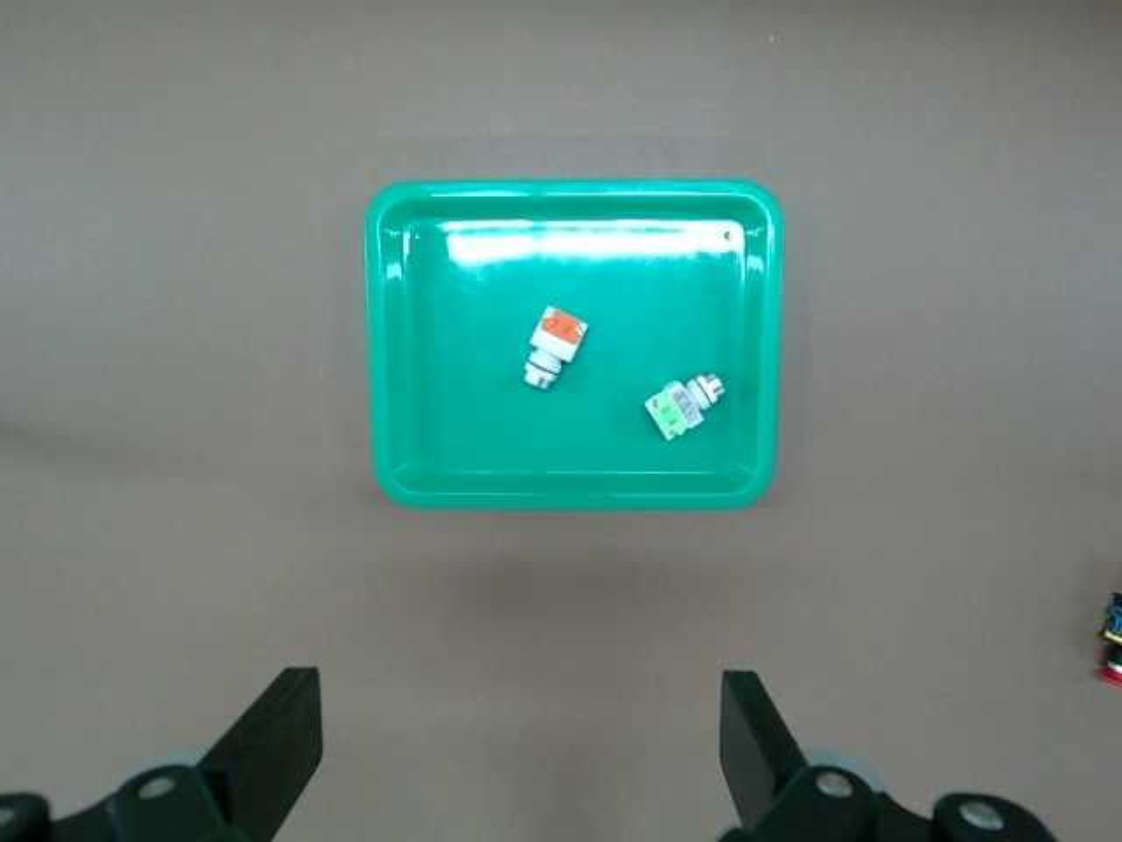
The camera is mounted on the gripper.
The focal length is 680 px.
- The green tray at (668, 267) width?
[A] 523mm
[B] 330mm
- [B] 330mm
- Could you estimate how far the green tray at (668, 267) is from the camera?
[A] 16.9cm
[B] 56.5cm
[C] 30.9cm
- [B] 56.5cm
